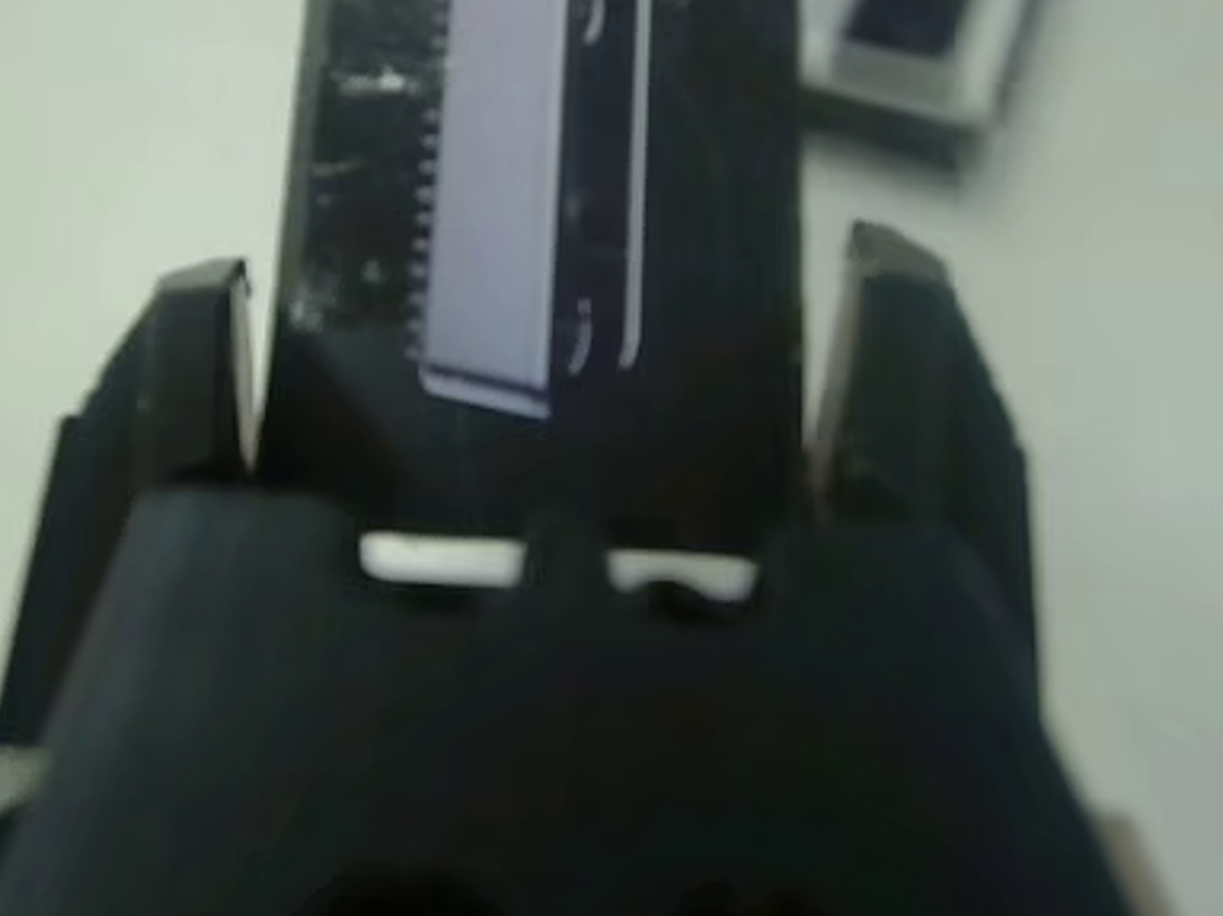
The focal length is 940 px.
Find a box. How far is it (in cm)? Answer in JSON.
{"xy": [541, 288], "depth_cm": 9.5}
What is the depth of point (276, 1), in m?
0.277
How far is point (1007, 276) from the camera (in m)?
0.206
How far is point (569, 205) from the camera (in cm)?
9.7
